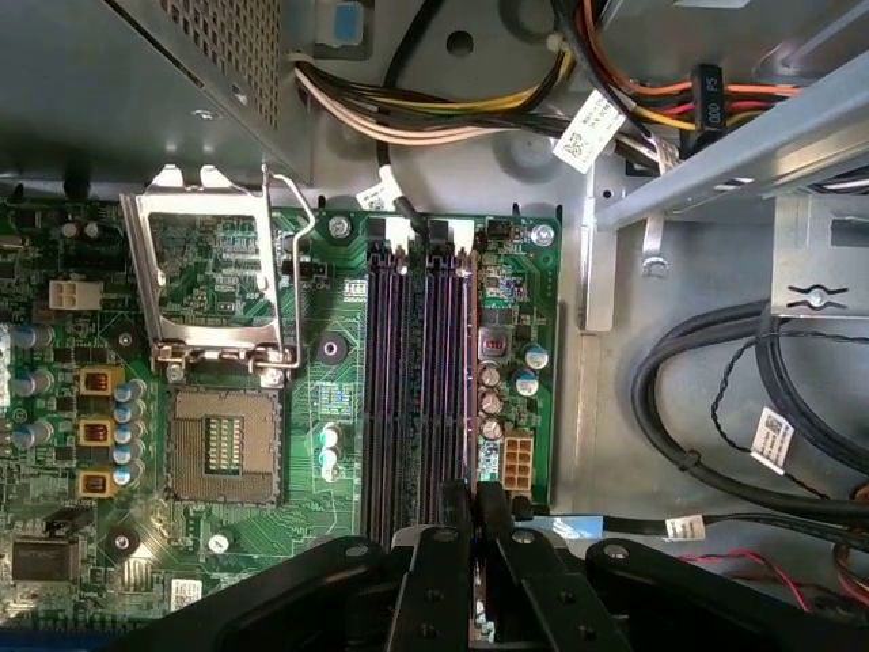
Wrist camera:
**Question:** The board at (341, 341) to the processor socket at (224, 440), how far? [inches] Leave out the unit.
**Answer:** 2.2

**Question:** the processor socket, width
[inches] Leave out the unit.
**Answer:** 1.6

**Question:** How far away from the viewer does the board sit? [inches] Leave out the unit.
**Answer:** 7.6

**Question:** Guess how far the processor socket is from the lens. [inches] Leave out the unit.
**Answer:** 7.6

